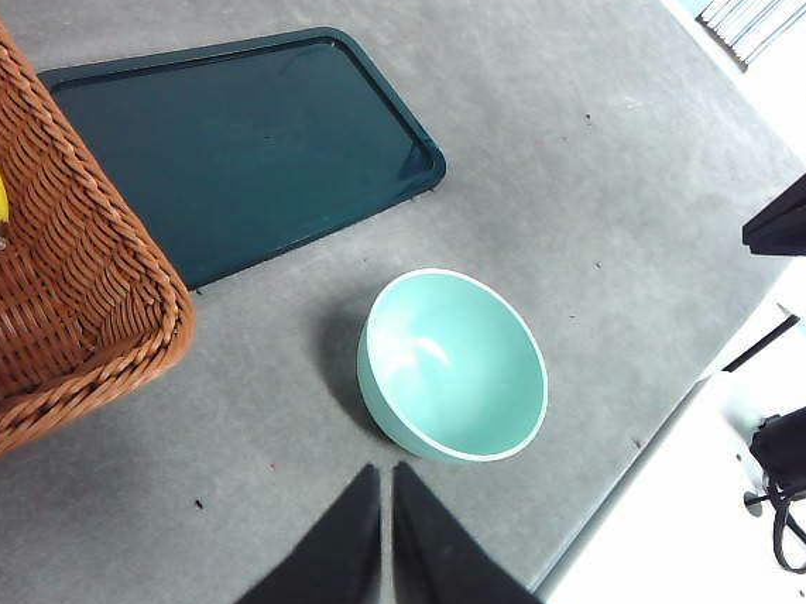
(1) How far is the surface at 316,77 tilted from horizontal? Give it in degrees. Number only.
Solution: 0
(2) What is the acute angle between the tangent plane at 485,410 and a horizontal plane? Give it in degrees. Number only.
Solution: 47
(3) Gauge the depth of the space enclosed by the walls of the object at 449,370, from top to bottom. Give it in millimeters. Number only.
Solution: 47
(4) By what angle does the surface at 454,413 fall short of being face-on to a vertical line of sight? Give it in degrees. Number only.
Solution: 26
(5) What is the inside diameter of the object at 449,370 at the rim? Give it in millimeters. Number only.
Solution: 117
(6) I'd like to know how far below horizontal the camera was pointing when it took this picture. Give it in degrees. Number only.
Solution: 49
